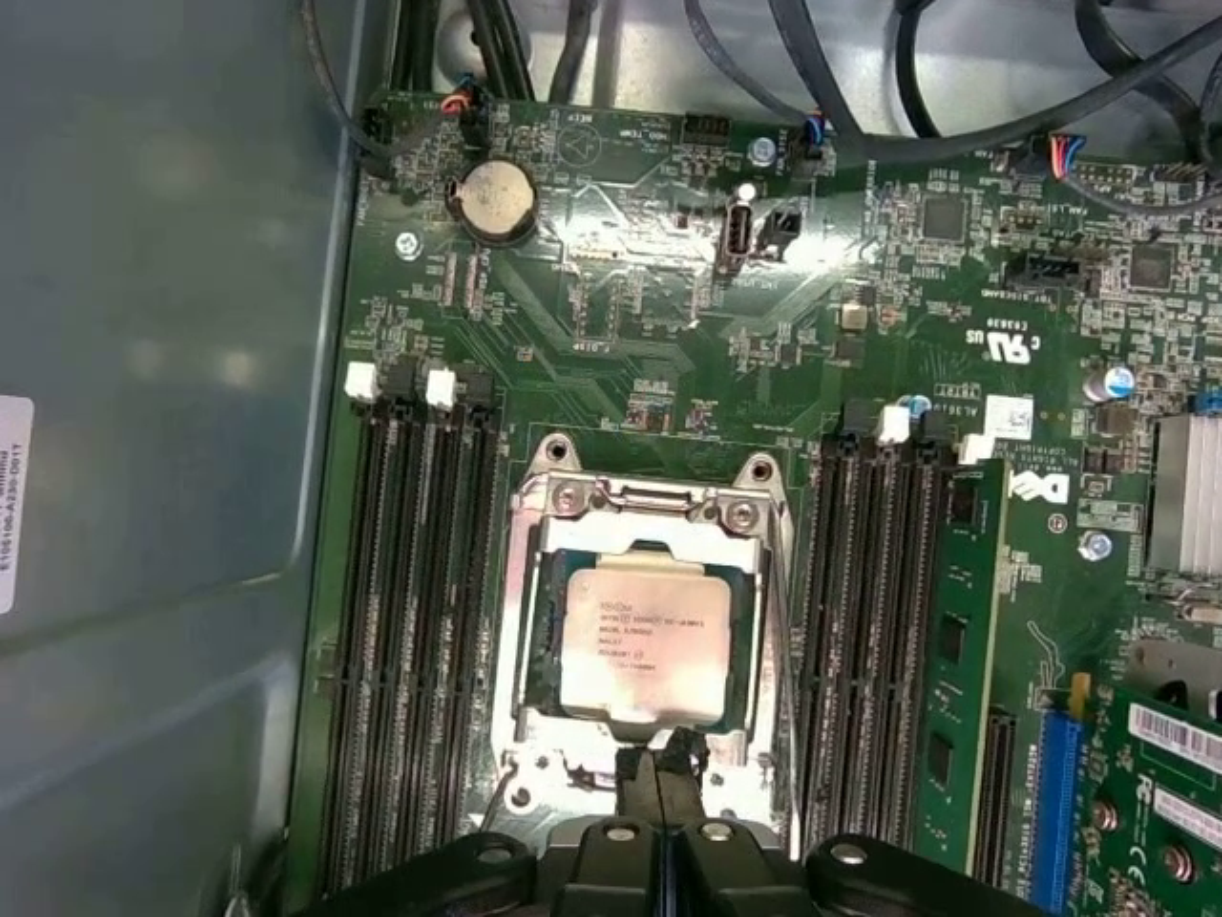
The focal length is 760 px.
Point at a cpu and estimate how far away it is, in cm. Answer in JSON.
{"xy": [642, 642], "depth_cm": 19.7}
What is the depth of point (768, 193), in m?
0.209
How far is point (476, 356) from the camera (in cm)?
20.8
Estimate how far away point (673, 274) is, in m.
0.208
